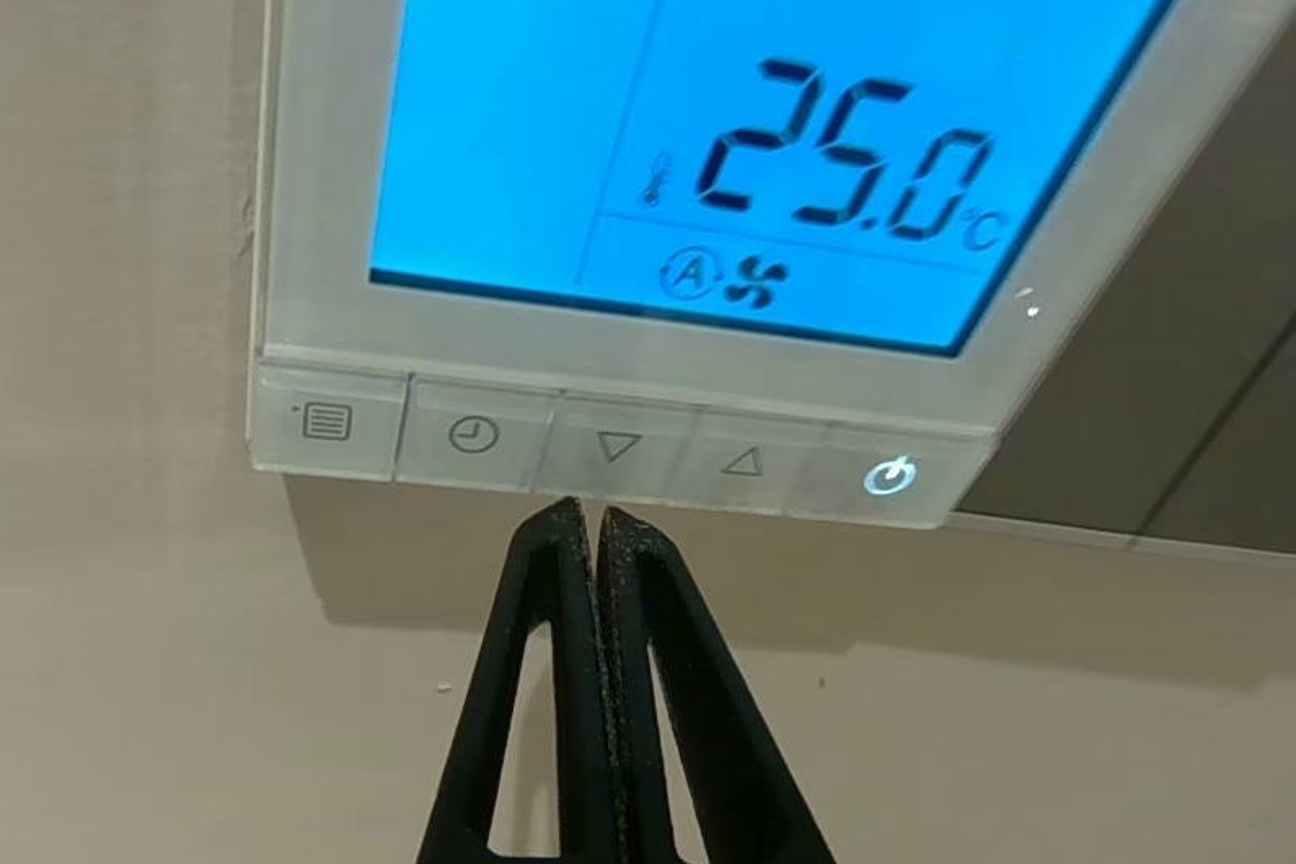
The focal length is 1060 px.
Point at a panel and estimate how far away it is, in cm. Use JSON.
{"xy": [315, 217], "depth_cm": 10.0}
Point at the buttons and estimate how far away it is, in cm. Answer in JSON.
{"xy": [618, 449], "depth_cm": 12.3}
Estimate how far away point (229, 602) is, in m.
0.160
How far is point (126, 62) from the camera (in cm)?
10.4
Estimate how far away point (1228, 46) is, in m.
0.096
